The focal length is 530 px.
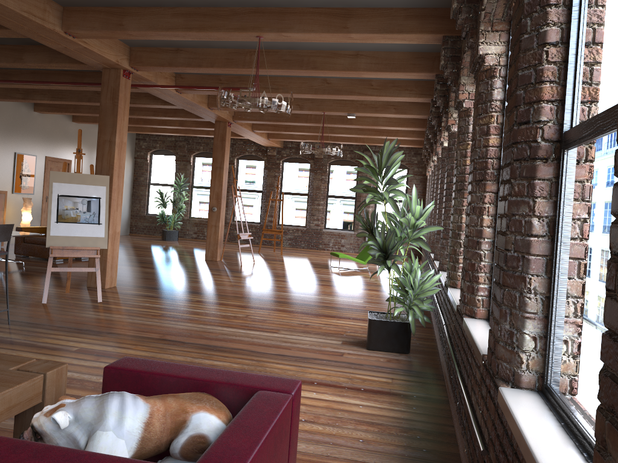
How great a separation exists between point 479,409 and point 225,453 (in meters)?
1.53

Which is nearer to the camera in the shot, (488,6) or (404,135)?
(488,6)

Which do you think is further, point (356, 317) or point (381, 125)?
point (381, 125)

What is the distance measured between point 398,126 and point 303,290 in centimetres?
437

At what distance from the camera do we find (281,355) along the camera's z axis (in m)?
4.81

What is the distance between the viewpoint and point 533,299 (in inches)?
84.6

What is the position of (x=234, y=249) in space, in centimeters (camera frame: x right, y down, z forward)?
(-209, 119, 1499)

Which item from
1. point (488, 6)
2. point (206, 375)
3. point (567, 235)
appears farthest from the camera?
point (488, 6)

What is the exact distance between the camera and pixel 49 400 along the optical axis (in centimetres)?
237

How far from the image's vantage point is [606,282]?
1.11 meters

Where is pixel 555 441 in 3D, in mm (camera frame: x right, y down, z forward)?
(770, 734, 1669)

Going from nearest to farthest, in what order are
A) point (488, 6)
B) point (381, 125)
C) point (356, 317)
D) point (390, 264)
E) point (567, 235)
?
point (567, 235) < point (488, 6) < point (390, 264) < point (356, 317) < point (381, 125)

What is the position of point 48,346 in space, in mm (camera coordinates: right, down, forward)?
(-2235, 1199, 4588)

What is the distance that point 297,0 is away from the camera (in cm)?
529

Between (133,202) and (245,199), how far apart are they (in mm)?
3763

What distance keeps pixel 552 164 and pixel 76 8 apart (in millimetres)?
5599

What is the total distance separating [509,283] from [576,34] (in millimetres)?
1034

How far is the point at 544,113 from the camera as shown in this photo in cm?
215

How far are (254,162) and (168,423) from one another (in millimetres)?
15120

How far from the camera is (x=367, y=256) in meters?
11.9

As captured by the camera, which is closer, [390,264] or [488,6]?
[488,6]

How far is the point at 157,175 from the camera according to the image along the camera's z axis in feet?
57.3

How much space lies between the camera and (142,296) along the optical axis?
7134 mm
